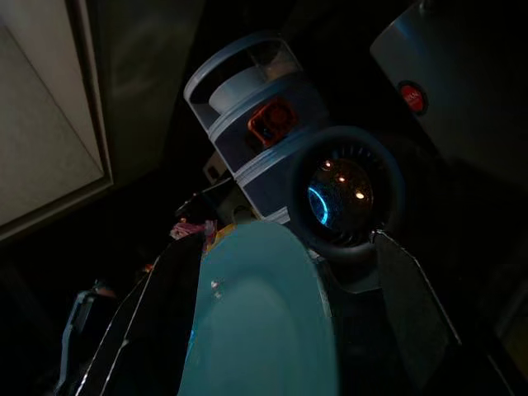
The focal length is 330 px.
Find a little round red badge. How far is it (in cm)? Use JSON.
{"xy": [412, 96], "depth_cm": 41.3}
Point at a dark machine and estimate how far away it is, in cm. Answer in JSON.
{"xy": [463, 91], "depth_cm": 37.3}
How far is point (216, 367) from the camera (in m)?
0.21
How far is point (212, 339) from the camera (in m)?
0.23
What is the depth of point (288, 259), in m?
0.18
